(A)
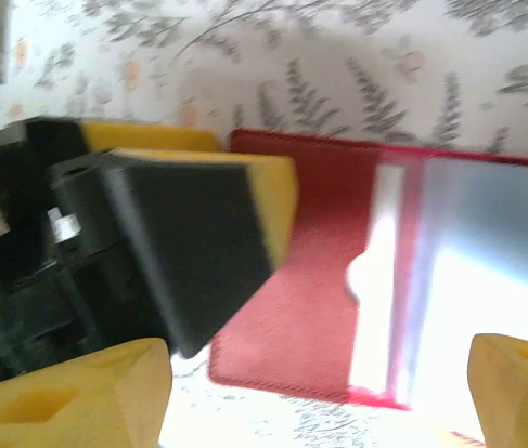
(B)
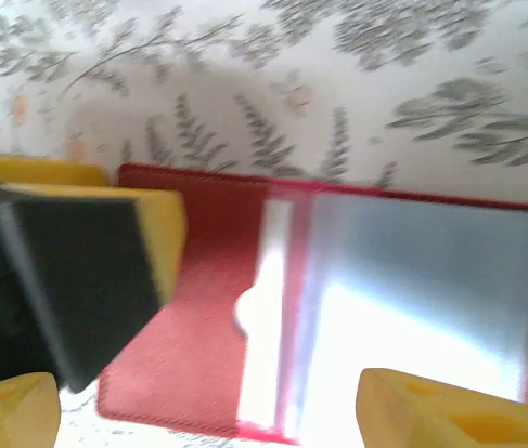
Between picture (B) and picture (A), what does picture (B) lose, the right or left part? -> left
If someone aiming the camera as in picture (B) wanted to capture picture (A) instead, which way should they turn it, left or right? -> left
